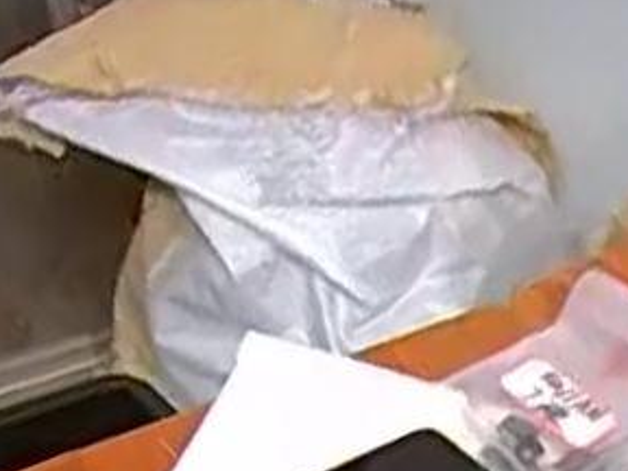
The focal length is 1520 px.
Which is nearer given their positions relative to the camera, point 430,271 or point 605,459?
point 605,459

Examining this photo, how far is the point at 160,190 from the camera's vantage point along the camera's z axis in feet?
4.21

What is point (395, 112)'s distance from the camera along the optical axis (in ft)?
3.95

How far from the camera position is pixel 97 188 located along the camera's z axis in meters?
1.38

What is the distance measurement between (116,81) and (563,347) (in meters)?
0.62

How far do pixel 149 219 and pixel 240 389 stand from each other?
0.71 meters

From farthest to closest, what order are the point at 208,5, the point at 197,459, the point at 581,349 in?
the point at 208,5 > the point at 581,349 > the point at 197,459

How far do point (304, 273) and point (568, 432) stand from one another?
638 millimetres

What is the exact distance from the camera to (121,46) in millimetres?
1200

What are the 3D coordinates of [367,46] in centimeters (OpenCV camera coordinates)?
(4.5, -15.8, 130.5)

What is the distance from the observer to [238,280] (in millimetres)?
1216

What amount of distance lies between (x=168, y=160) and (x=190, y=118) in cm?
5.3

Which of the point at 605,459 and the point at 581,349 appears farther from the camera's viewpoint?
the point at 581,349

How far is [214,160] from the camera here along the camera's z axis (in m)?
1.25

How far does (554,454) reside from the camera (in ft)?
1.93

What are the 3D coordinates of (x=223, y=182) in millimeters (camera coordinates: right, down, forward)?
(-74, -43, 1244)

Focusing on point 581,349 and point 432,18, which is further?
point 432,18

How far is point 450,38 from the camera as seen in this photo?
1356 mm

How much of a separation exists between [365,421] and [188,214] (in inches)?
25.30

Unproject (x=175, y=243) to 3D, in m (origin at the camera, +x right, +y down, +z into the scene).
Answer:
(-0.115, 0.007, 1.268)

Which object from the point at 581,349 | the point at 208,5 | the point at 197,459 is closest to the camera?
the point at 197,459

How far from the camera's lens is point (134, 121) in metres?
1.23

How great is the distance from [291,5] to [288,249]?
207 millimetres
